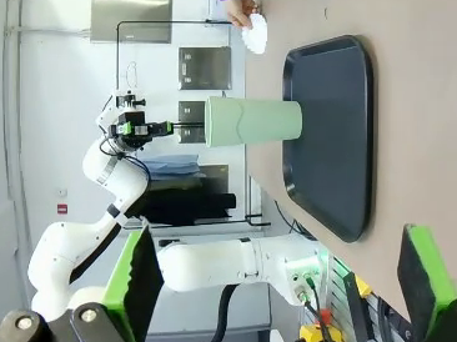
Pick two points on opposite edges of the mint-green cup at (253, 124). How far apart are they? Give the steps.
Physical span ≈ 7.0 cm
Opposite edges: (253, 100), (253, 142)
Span in pixels = 142 - 100 = 42 px
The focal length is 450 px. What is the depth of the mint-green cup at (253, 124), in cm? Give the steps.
Distance from the camera = focal length × physical span / span in pixels = 450 × 7.0 / 42 = 75.0 cm
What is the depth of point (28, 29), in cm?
398.7
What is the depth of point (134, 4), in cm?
424.3
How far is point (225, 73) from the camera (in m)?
4.473
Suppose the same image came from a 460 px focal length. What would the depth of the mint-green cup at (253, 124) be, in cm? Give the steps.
Distance from the camera = focal length × physical span / span in pixels = 460 × 7.0 / 42 = 76.7 cm
